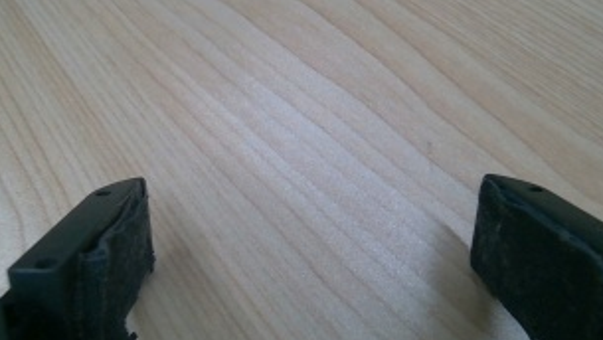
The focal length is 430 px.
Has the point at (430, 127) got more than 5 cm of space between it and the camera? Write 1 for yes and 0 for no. 1
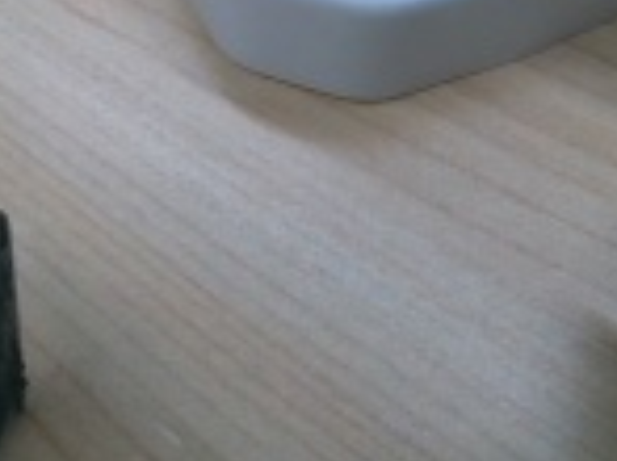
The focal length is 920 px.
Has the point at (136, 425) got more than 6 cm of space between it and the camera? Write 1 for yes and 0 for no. 1
